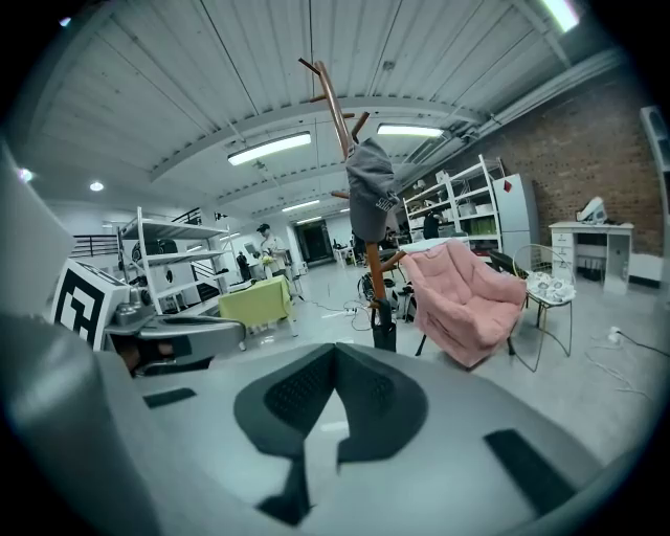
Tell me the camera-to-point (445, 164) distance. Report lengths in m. 2.91 metres
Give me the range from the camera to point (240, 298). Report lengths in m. 1.62 metres
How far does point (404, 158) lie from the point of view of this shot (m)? 3.28 metres
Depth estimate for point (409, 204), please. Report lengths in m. 4.31 metres
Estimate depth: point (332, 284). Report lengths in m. 3.92 metres
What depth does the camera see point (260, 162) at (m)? 1.99 metres
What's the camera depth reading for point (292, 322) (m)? 1.86 metres
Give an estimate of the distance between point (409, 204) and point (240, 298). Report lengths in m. 4.86 metres
